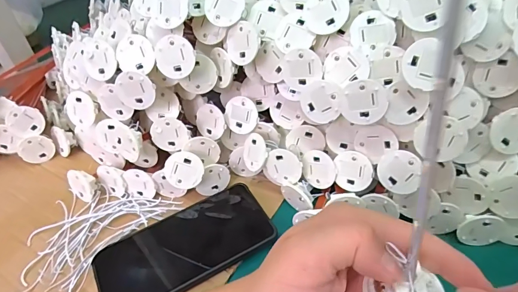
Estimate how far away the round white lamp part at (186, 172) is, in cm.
36.2
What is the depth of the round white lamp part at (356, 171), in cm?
33.8
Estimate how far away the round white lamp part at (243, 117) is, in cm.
37.4
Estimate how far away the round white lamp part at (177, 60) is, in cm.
33.1
